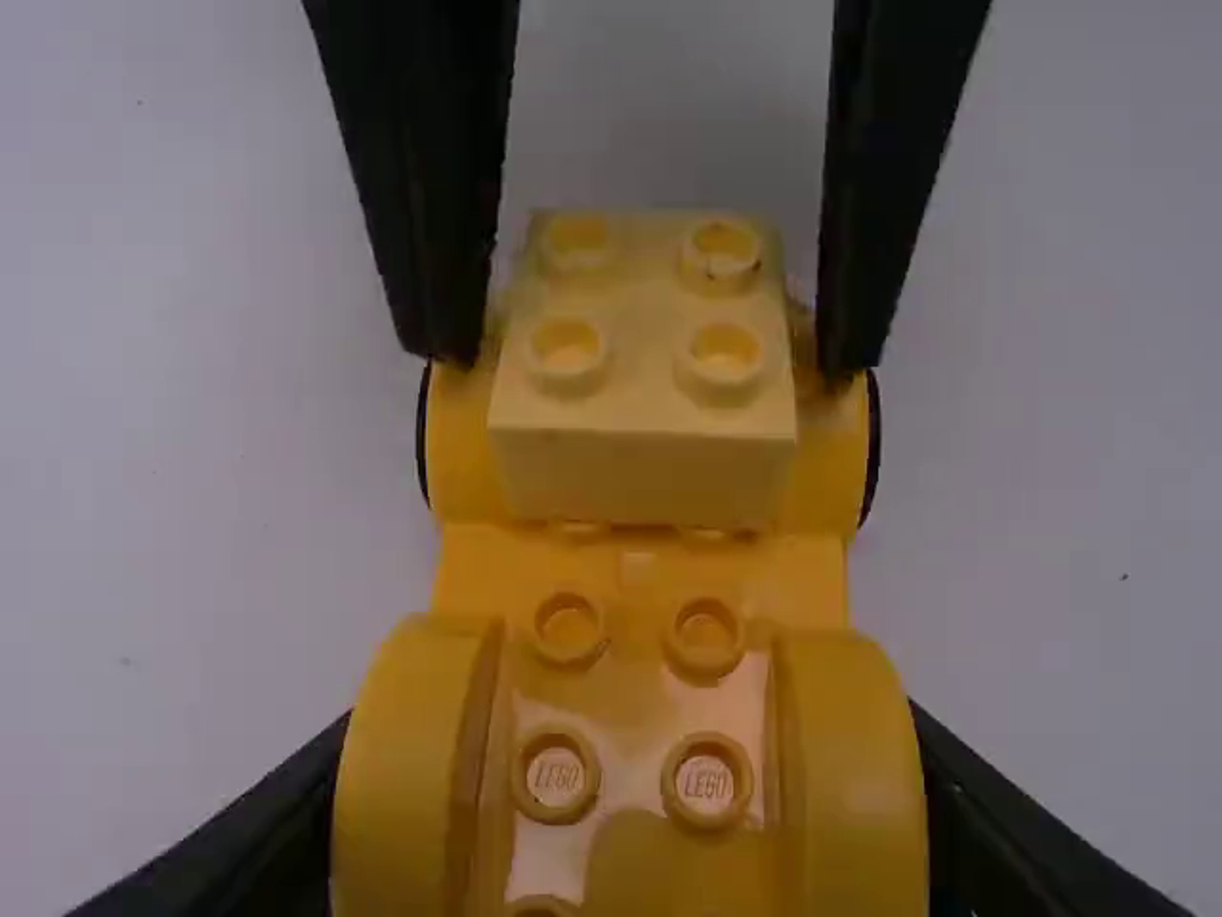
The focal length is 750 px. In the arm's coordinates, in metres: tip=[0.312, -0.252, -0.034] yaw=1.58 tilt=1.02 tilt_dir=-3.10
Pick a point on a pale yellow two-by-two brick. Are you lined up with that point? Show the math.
Pale yellow two-by-two brick: pixel (644, 461)
Going straight down, the gripper lands at: (631, 736)
Offset right in the picture ≈ 0.003 m
Offset up in the picture ≈ 0.025 m
Picture right, in the arm's axes = (cos(yaw), sin(yaw)) = (cos(1.58), sin(1.58)) = (-0.009, 1.000)
Picture up, in the arm's axes = (-sin(yaw), cos(yaw)) = (-1.000, -0.009)
Move = offset right × picture right + offset up × picture up = 0.003 × (-0.009, 1.000) + 0.025 × (-1.000, -0.009) = (-0.025, 0.003) m
New position = tip + move = (0.312, -0.252) + (-0.025, 0.003) = (0.287, -0.249) m
Distance to move = √((-0.025)² + 0.003²) = 0.025 m
Lined up (within 0.02 m)? 0.025 ≥ 0.02, so no
